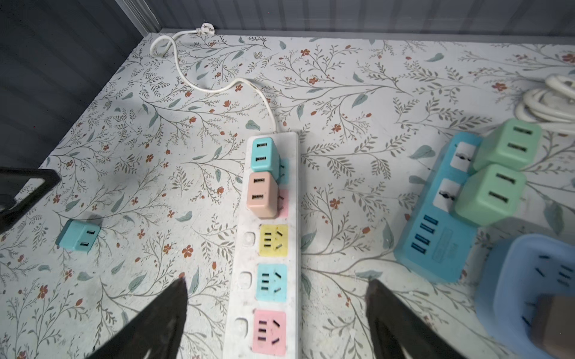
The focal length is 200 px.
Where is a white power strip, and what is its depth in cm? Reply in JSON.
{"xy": [294, 249], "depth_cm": 22.8}
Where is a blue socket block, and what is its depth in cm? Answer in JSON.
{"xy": [442, 217], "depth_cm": 20.6}
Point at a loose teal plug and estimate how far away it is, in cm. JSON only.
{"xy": [80, 240], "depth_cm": 31.7}
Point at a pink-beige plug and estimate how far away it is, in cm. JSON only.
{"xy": [262, 193], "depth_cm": 21.4}
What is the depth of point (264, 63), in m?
0.41
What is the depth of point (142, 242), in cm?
31.4
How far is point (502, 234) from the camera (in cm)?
21.3
